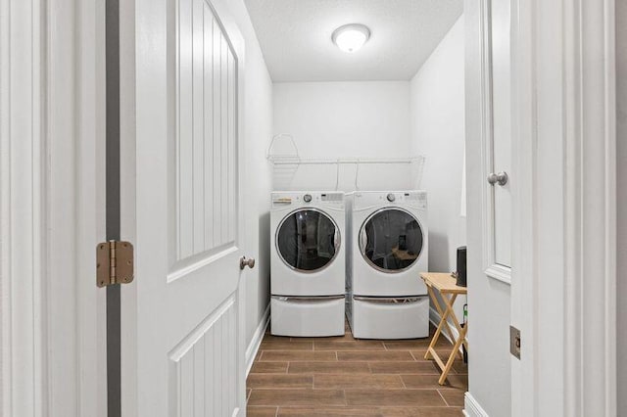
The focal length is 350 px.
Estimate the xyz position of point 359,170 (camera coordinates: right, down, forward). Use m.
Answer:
(0.52, -0.43, 4.00)

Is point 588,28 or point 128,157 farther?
point 128,157

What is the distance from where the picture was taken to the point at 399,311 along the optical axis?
2.92m

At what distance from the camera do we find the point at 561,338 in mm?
484

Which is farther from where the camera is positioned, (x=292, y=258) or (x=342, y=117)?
(x=342, y=117)

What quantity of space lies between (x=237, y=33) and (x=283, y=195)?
5.53 ft

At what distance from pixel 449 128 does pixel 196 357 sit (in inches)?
105

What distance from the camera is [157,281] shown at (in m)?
0.78

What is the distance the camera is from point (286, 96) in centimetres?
402

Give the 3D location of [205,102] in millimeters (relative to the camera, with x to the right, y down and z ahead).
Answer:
(-333, -327, 1075)

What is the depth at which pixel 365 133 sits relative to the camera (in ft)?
13.1

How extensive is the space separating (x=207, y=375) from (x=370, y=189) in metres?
3.15

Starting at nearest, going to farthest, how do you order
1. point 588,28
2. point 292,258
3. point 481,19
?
point 588,28, point 481,19, point 292,258

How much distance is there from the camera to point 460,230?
272 cm

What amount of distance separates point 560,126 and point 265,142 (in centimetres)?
312

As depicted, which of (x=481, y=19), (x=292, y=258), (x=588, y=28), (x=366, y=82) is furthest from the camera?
(x=366, y=82)

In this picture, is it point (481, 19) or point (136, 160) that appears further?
point (481, 19)

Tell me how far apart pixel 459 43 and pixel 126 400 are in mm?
3006

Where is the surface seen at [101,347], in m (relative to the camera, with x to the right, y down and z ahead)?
(-0.39, 0.26, 0.65)

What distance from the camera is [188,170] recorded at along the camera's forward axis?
0.96 m

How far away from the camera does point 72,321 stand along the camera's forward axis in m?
0.59

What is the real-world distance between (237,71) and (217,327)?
1002 mm

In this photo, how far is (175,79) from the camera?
87 cm
